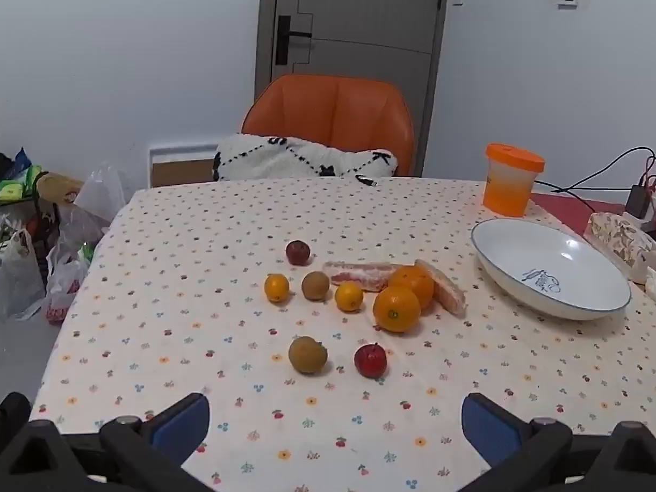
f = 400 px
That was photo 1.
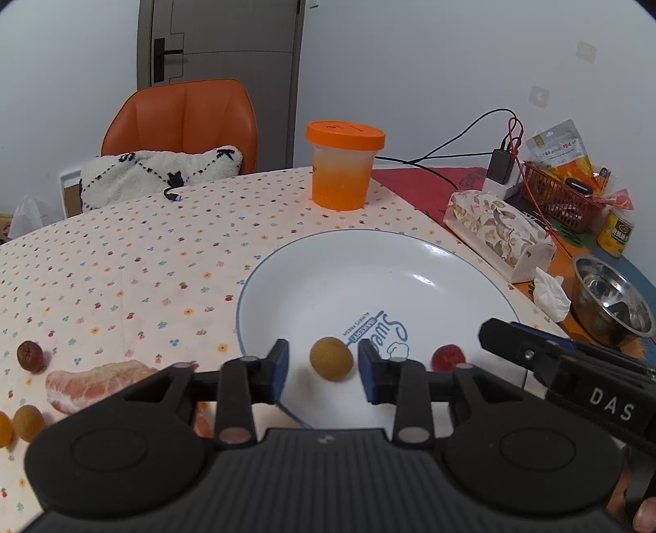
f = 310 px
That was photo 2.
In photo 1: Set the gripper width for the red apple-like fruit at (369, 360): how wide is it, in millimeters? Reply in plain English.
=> The physical width of the red apple-like fruit at (369, 360) comes out to 24mm.
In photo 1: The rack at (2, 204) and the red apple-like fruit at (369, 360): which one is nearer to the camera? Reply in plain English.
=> Comparing how far the rack at (2, 204) and the red apple-like fruit at (369, 360) are from the camera, the nearer is the red apple-like fruit.
